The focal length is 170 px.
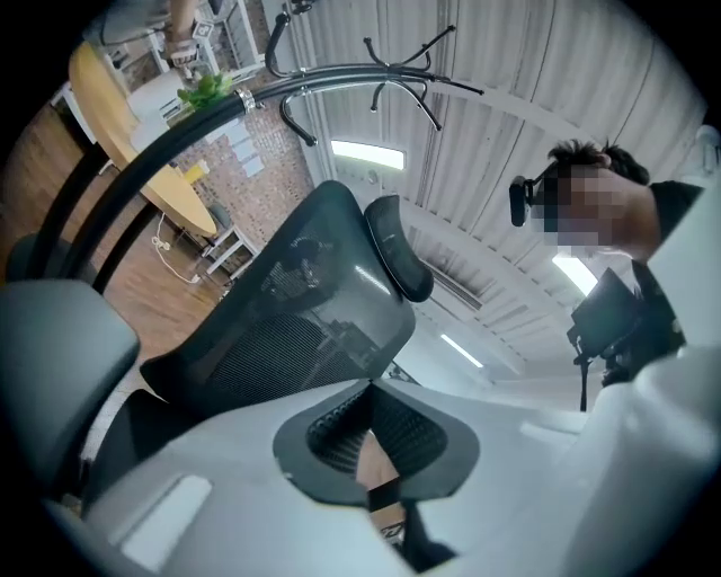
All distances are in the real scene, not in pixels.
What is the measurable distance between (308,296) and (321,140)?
2.94 m

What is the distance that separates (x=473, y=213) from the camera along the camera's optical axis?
176.6cm

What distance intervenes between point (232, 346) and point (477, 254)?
250.5 cm

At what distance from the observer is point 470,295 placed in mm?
2491

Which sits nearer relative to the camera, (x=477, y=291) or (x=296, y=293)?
(x=296, y=293)

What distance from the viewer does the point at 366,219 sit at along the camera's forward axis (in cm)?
35.8

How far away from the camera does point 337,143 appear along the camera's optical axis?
66.22 inches

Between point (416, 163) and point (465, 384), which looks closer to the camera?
point (416, 163)

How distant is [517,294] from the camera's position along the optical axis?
175.7cm

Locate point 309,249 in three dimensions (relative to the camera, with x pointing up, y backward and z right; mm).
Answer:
(72, -278, -98)

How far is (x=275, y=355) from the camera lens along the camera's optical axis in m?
0.24

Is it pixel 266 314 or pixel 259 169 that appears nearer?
pixel 266 314

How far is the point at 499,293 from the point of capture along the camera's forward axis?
7.295ft

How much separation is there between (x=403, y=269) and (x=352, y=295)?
0.652 ft

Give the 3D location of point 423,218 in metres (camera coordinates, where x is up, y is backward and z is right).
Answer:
(1.069, -2.281, 0.815)

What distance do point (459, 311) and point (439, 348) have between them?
5.105 feet

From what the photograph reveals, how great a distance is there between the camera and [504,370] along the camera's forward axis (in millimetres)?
2903

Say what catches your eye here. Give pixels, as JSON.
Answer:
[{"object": "mesh backrest", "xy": [305, 305]}]
